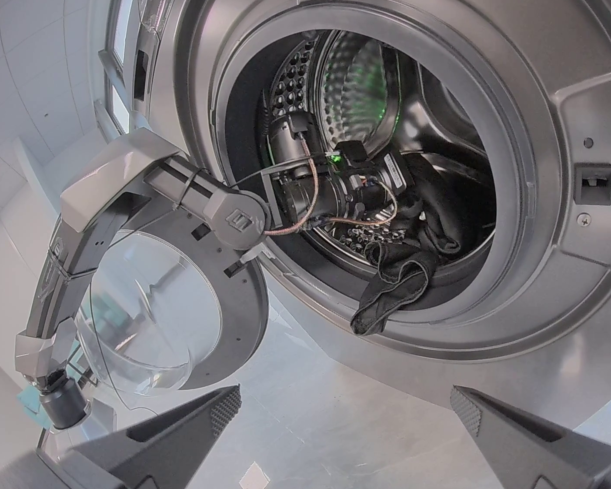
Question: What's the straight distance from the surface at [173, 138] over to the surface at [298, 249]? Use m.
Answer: 0.259 metres

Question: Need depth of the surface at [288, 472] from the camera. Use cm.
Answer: 39.3 centimetres

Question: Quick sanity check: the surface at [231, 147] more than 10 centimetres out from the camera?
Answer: yes

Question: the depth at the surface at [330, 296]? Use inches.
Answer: 13.0 inches

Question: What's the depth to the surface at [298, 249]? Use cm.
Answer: 36.2 centimetres

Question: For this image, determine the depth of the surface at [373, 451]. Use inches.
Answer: 13.8 inches

